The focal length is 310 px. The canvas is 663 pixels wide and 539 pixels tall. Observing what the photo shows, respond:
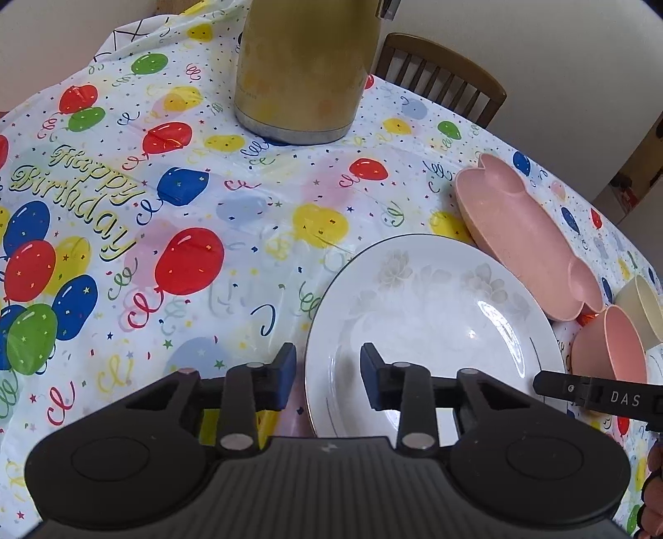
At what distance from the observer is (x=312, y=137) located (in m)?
0.30

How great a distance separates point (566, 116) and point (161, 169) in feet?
4.40

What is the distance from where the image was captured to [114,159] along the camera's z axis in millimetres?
207

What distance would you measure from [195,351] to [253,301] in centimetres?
4.7

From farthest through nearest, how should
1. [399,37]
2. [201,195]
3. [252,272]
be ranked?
[399,37]
[201,195]
[252,272]

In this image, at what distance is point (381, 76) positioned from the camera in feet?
3.12

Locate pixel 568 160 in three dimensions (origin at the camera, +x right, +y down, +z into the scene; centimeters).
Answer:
(102.7, -49.4, 95.7)

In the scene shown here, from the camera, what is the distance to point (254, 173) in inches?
9.79

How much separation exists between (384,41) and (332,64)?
880mm

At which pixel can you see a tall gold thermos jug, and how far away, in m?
(306, 70), 0.237 m

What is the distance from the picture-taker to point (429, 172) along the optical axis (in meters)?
0.32

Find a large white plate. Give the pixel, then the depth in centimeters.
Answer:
(435, 314), 22.2 centimeters

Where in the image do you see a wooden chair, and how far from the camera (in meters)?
[451, 61], 0.799 meters

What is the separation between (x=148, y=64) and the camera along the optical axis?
0.851 ft

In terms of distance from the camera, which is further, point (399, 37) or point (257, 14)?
point (399, 37)

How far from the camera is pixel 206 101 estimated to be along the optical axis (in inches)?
11.06

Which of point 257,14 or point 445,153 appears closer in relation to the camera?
point 257,14

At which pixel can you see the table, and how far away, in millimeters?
(124, 207), 192 millimeters

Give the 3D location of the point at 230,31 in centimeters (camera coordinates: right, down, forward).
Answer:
(-14.2, -35.6, 33.1)

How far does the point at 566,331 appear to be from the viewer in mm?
252

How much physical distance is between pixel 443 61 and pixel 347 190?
3.120 feet
